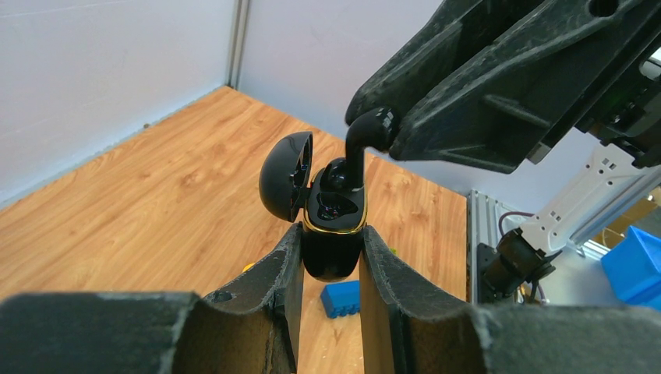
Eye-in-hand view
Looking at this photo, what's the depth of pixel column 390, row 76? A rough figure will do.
Looks like 4 inches.
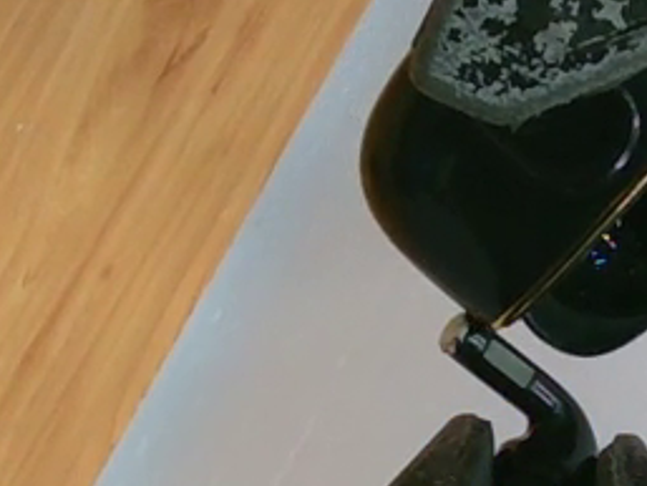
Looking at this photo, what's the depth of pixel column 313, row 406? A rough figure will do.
Looks like 25 inches.
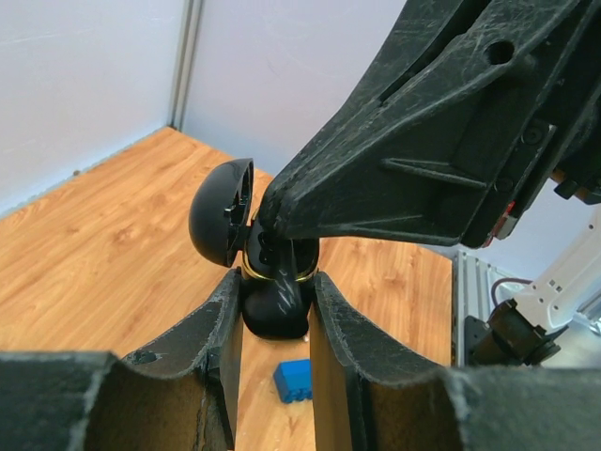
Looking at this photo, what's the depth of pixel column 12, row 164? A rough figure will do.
Looks like 23 inches.
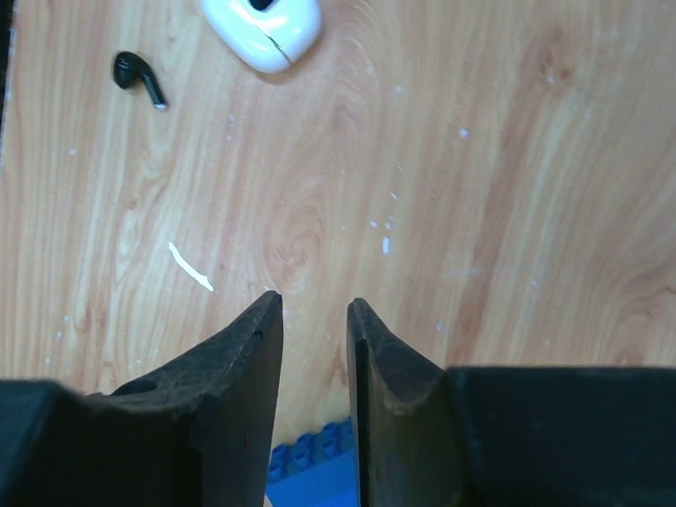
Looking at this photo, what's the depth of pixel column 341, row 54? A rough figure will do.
Looks like 9 inches.
